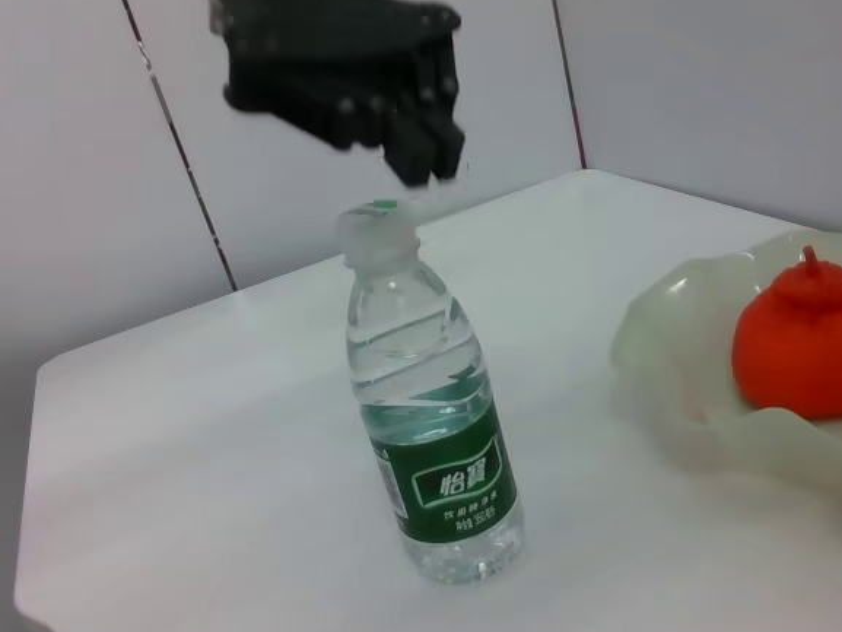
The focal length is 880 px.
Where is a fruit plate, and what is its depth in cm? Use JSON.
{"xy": [673, 345], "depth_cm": 51.4}
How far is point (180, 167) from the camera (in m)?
0.88
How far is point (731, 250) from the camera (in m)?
0.70
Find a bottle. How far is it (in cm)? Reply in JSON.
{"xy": [423, 391], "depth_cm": 36.3}
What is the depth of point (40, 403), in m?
0.75
